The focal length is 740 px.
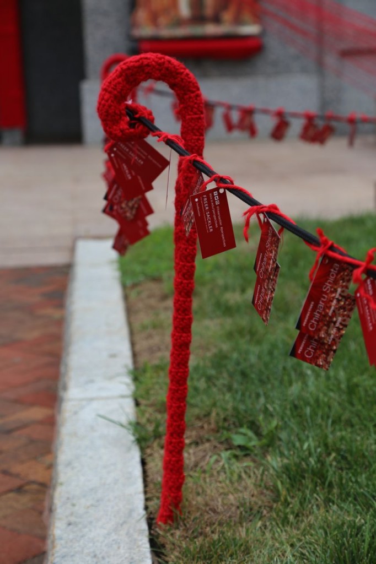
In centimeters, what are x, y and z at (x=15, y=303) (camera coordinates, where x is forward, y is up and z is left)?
(425, -12, 99)

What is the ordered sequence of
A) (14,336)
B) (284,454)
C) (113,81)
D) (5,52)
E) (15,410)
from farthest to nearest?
(5,52) → (14,336) → (15,410) → (284,454) → (113,81)

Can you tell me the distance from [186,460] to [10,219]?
4.37 metres

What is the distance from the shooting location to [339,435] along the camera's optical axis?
222 cm

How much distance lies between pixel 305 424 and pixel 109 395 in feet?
2.45

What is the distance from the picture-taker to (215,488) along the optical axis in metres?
2.12

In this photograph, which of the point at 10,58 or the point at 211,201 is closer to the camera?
the point at 211,201

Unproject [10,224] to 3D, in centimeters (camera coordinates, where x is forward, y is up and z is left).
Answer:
(606, 47, 145)

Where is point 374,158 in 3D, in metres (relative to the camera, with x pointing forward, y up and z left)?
(9.55, 1.58, -2.40)

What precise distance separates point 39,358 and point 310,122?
1.89 metres

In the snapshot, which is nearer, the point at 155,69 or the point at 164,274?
the point at 155,69

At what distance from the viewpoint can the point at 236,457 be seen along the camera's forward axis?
2299mm

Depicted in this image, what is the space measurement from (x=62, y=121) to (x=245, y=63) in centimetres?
373

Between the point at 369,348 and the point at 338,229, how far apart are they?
12.7 ft

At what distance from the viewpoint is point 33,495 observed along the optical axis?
2.34 m

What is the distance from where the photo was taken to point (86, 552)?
1819 millimetres

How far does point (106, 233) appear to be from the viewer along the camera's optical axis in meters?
5.48

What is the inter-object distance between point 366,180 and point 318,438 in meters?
5.96

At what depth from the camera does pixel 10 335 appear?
374 cm

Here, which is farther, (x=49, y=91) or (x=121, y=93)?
(x=49, y=91)

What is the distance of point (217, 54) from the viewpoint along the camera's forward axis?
37.4 feet

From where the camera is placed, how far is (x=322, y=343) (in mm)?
1372

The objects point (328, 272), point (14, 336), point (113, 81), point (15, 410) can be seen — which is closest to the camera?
point (328, 272)
